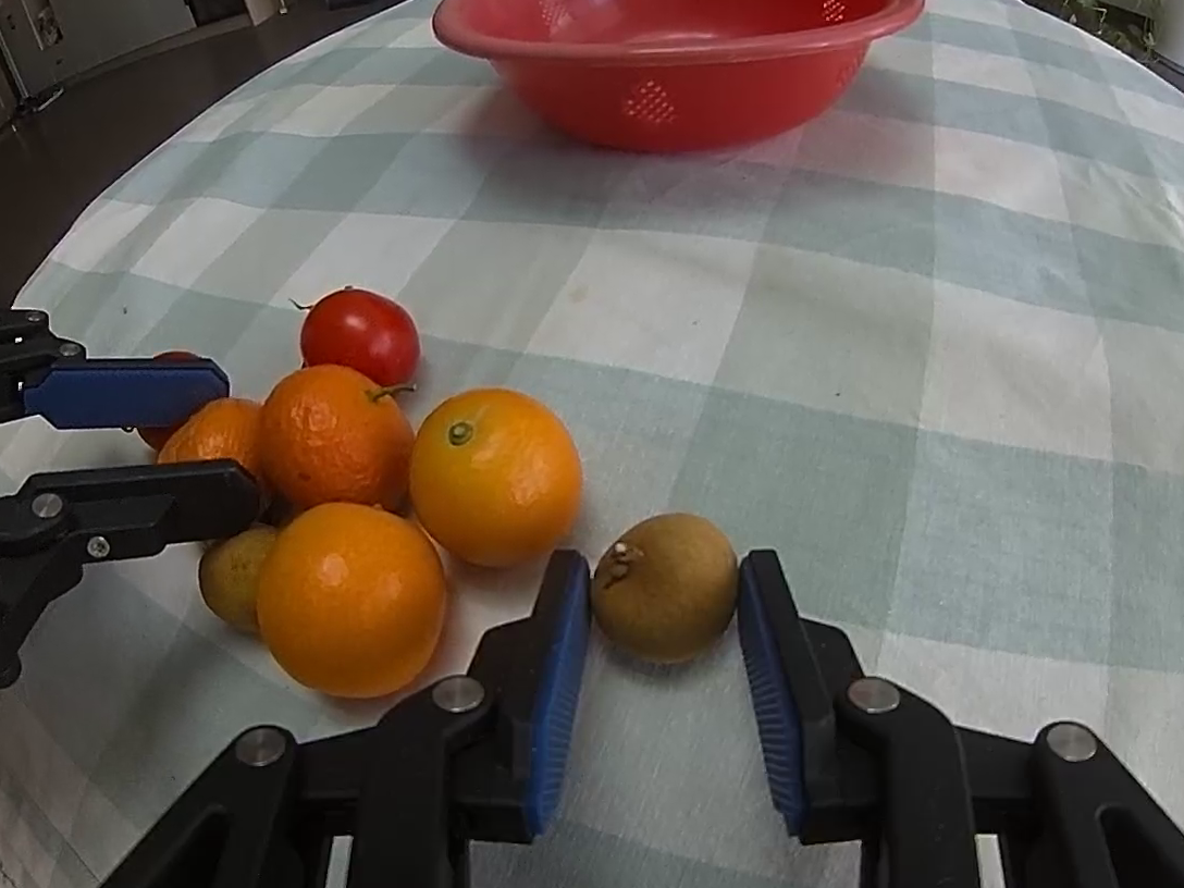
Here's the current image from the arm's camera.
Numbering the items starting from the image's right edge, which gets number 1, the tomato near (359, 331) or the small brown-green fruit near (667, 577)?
the small brown-green fruit

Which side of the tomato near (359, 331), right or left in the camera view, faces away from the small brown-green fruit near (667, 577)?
left

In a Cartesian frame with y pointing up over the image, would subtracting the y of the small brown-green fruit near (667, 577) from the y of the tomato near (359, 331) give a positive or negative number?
positive

